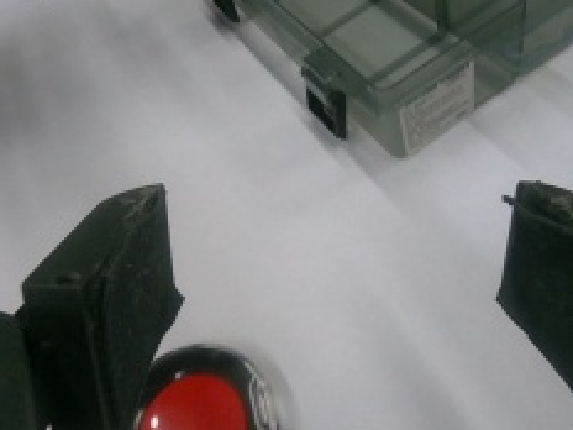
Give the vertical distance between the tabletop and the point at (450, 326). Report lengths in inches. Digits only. 0.0
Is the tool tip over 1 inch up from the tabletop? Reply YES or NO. YES
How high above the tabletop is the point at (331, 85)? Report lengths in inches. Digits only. 1.3
